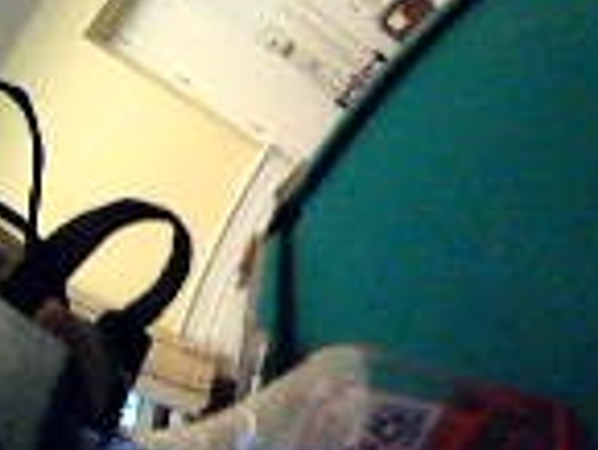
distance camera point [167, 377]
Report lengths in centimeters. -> 203cm
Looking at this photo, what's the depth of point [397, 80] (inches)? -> 25in
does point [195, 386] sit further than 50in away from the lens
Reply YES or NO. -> YES
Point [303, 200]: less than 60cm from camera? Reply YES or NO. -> NO
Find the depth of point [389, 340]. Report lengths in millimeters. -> 252mm
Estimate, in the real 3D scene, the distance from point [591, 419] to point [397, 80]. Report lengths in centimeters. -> 67cm
